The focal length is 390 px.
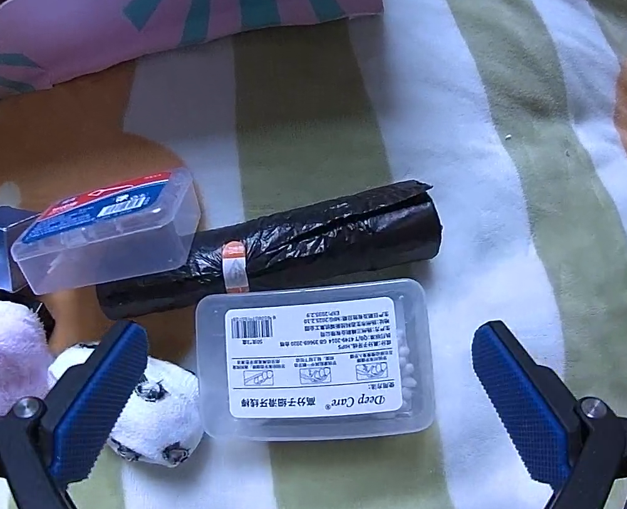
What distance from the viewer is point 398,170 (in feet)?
0.56

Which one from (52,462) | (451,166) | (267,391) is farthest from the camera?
(451,166)

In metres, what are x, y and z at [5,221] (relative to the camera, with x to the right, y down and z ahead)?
(-0.152, -0.011, 0.143)

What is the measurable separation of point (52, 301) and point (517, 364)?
0.655ft

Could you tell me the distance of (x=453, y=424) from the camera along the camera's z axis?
0.14 m

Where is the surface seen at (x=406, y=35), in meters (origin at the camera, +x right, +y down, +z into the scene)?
(0.054, -0.124, 0.189)

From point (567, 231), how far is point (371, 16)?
164mm

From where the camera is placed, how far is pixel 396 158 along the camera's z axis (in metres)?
0.17

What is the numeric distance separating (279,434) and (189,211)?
9.3 cm

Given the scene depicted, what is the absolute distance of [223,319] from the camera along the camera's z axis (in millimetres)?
139

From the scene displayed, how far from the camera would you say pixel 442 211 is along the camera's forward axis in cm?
16.7

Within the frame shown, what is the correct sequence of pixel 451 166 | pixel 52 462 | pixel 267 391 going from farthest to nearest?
pixel 451 166
pixel 267 391
pixel 52 462

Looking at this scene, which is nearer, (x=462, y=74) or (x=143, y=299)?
(x=143, y=299)

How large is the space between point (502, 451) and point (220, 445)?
0.12m

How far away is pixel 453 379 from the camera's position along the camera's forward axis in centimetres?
14.8

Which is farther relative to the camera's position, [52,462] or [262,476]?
[262,476]

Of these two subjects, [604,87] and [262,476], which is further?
[604,87]

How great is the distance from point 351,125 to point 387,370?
0.379 feet

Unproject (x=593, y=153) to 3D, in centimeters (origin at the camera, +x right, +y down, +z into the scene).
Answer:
(17.4, -5.7, 18.4)

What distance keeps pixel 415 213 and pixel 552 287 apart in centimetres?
8.3

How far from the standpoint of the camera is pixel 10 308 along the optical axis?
0.13 metres

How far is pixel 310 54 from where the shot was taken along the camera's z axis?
188mm

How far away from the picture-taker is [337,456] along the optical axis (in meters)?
0.14
